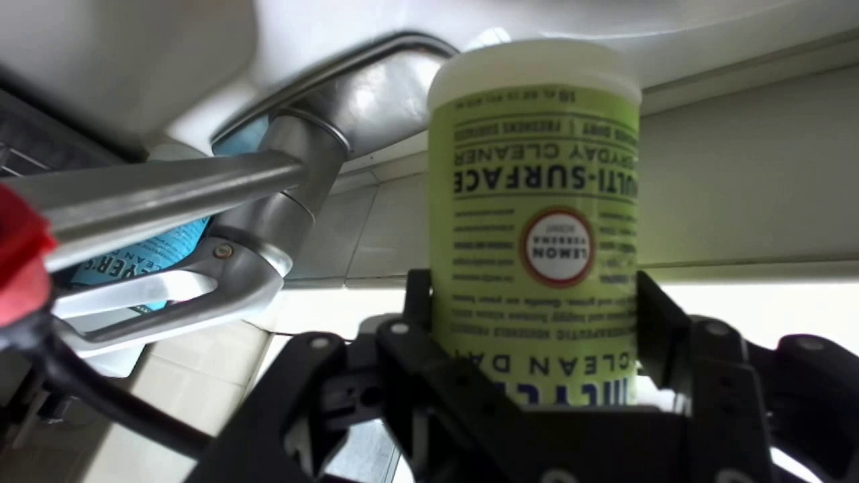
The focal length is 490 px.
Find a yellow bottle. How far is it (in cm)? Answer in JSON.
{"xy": [537, 147], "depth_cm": 12.9}
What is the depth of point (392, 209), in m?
0.328
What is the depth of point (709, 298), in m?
0.182
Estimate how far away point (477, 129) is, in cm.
13.4
